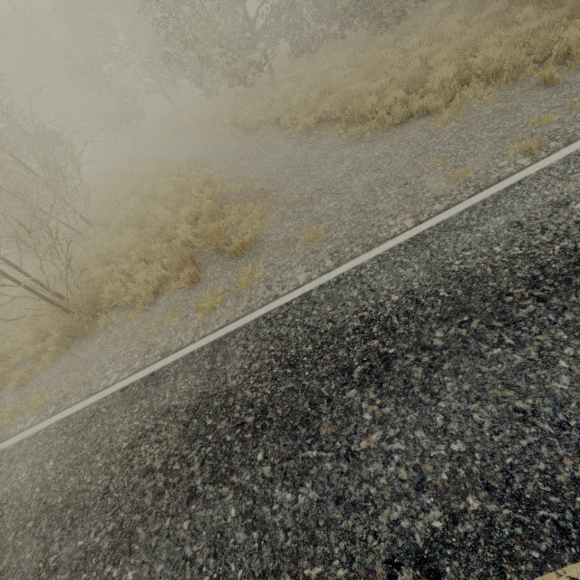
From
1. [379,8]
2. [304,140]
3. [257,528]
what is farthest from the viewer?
[379,8]

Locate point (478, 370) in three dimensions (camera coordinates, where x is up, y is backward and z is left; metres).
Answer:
(-0.76, -2.75, -1.78)

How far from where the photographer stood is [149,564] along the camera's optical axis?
9.36 feet

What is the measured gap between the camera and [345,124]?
921 centimetres

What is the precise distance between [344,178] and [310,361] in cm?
473

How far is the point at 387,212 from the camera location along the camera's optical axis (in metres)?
5.25

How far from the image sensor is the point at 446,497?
2264mm

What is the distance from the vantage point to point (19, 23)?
18.6m

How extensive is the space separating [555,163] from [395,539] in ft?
16.8

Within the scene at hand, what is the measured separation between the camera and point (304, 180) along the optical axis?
7871 millimetres

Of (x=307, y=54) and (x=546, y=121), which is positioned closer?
(x=546, y=121)

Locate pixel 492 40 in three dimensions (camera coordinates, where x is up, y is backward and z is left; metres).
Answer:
(6.33, -7.36, -5.14)

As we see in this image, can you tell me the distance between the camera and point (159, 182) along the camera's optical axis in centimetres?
1202

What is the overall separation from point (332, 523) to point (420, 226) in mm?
3933

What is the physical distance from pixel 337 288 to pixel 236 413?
7.18 ft

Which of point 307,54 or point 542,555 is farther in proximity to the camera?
point 307,54

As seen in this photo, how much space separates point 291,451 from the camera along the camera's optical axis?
2.98 m

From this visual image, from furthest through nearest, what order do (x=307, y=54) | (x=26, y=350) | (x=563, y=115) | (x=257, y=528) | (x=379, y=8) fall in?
(x=307, y=54) → (x=379, y=8) → (x=26, y=350) → (x=563, y=115) → (x=257, y=528)

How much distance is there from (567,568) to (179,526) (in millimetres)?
3157

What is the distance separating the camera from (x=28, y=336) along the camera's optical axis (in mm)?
7246

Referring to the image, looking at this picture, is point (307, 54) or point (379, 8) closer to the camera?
point (379, 8)

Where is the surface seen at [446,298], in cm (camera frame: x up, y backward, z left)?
(-10, -341, -184)

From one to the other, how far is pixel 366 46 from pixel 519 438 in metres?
16.1
